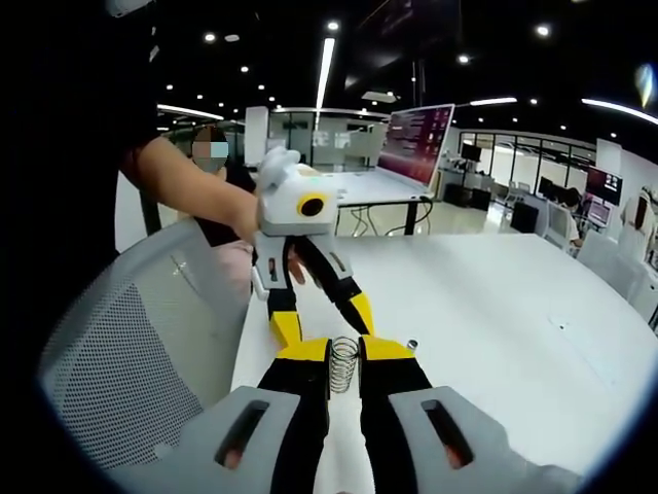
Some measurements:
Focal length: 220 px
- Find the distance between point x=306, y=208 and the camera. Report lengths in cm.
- 20.0 centimetres.
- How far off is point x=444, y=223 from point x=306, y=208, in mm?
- Roughly 3538 millimetres in a straight line.
